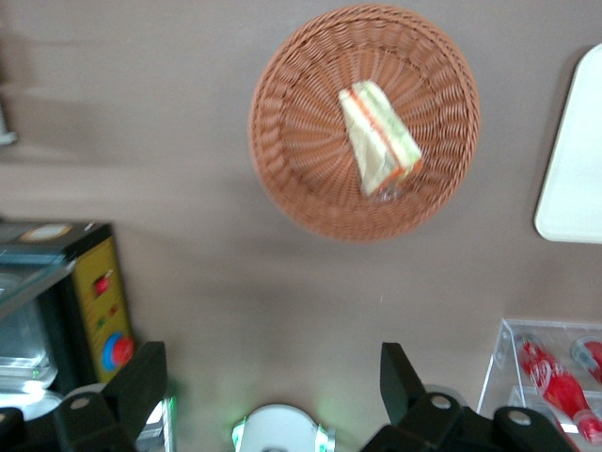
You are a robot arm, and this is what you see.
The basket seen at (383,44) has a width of 294 mm.
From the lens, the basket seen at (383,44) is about 468 mm away.
